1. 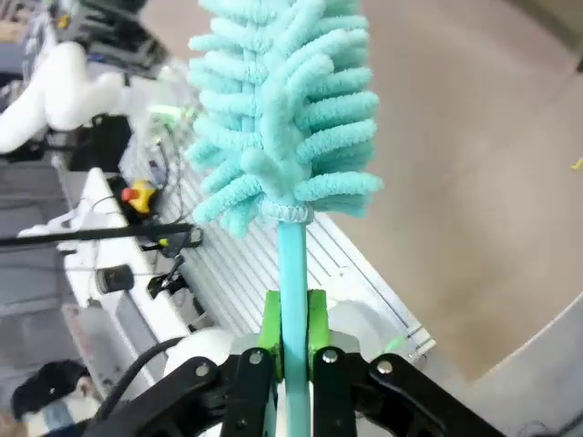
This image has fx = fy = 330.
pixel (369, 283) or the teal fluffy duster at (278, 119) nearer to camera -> The teal fluffy duster at (278, 119).
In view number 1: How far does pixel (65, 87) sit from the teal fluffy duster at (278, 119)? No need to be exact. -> 77 centimeters.
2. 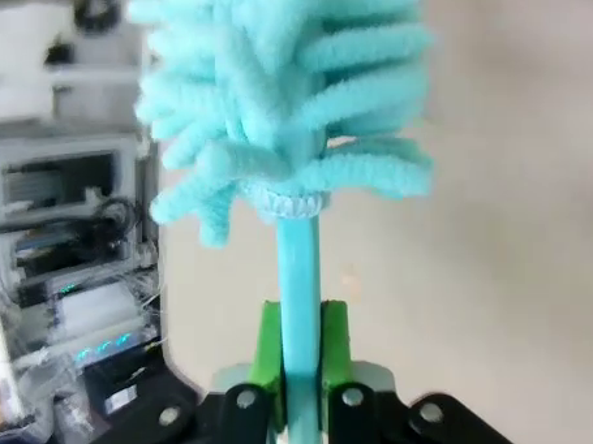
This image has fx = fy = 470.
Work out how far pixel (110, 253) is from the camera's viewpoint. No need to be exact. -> 192 centimeters.
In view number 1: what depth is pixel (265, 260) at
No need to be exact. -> 76 centimeters.
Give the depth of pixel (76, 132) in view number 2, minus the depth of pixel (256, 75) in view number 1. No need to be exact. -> 174 centimeters.
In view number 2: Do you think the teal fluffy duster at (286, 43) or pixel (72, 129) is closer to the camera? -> The teal fluffy duster at (286, 43).
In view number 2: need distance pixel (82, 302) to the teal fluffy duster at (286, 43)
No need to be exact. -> 210 centimeters.
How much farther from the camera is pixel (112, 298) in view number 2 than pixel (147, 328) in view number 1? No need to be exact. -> 117 centimeters.
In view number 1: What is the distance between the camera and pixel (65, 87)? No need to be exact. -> 59 centimeters.
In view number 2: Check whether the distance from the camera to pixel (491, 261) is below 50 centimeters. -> Yes.
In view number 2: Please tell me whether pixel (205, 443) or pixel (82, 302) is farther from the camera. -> Pixel (82, 302).
